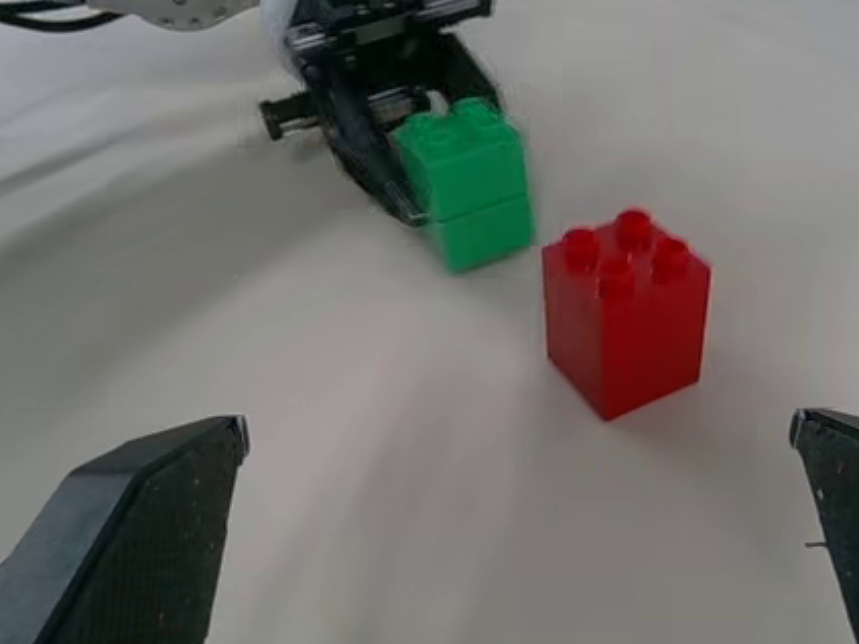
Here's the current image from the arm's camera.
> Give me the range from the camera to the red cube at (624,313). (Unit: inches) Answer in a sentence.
Along the camera's viewing axis, the red cube at (624,313) is 7.4in out.
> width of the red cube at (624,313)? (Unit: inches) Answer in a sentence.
The estimated width of the red cube at (624,313) is 1.6in.
